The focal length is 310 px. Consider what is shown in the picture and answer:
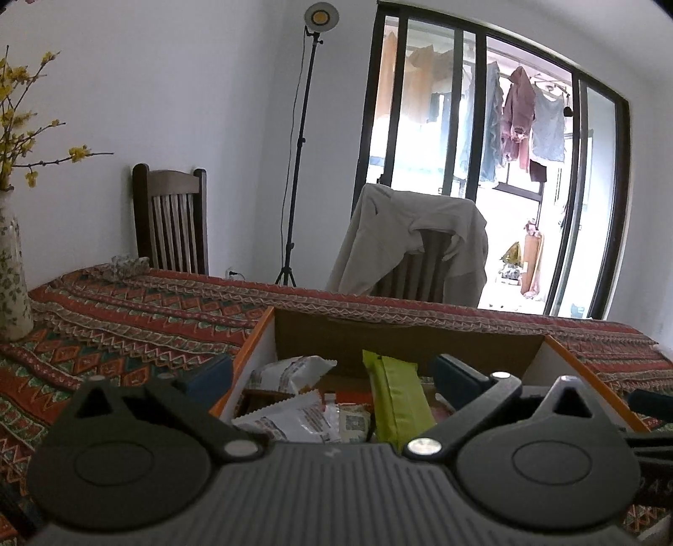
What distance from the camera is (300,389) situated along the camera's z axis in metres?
0.226

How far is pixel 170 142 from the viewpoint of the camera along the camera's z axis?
31.47 inches

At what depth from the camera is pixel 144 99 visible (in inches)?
23.64

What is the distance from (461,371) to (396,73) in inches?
82.54

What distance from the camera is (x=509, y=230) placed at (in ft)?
11.295

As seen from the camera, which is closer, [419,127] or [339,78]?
[339,78]

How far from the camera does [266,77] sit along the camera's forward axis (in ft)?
4.960

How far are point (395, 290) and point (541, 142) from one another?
2.572 meters

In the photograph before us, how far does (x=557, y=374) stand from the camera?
276 millimetres

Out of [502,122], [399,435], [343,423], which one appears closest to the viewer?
[399,435]

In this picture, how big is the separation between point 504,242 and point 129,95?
3.923 metres

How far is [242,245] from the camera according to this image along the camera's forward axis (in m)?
1.695

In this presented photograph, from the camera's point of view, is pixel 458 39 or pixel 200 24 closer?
pixel 200 24

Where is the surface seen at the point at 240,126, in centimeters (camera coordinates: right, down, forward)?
(-45.1, -74.3, 134.6)

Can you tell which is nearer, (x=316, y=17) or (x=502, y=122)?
(x=316, y=17)

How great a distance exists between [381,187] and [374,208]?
0.086 m

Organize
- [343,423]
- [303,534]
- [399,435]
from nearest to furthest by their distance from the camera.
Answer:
[303,534] → [399,435] → [343,423]

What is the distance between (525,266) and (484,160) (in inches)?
76.24

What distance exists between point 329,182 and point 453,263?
990 millimetres

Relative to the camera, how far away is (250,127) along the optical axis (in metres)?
1.482

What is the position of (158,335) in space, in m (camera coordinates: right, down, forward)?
(-0.223, 0.071, 0.352)

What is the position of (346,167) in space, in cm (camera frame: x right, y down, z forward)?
(7.5, -67.1, 180.2)

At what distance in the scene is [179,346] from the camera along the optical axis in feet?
1.109
